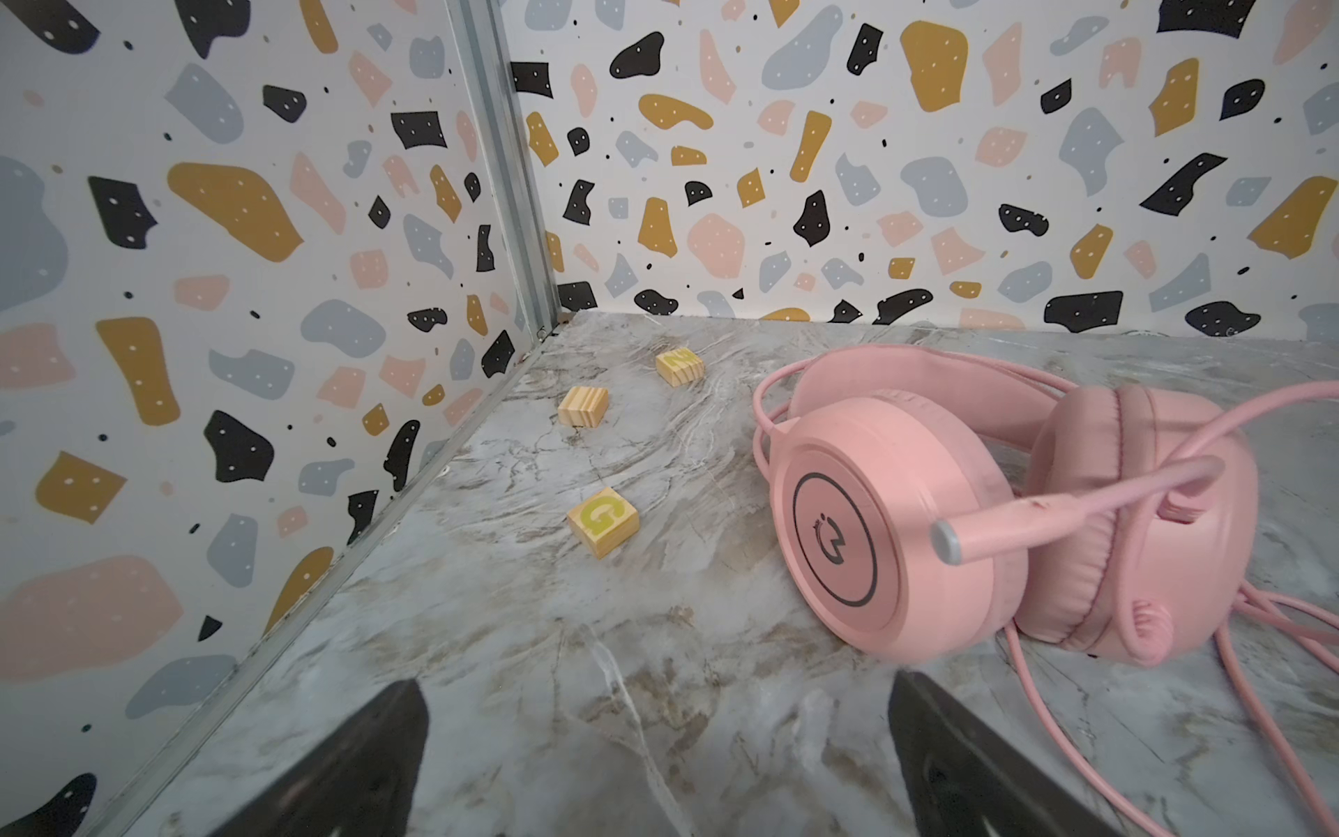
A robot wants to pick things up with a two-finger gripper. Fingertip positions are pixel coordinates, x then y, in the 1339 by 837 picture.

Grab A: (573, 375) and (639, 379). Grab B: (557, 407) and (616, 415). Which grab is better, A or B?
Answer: B

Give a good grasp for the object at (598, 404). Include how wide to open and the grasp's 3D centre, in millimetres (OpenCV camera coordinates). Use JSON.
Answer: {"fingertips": [[552, 407], [620, 416]], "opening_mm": 58, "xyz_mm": [-58, -20, 359]}

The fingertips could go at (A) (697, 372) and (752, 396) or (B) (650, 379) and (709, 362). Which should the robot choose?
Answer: B

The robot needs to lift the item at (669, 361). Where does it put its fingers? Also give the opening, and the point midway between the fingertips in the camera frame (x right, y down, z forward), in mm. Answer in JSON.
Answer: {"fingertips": [[646, 387], [709, 356]], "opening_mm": 67, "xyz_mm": [15, -53, 393]}

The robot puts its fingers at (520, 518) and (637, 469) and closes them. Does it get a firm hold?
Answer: No

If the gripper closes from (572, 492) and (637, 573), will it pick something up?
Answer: Yes

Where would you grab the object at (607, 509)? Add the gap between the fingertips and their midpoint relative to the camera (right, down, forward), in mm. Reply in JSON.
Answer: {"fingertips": [[566, 554], [640, 501]], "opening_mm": 53, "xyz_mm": [-32, 47, 271]}

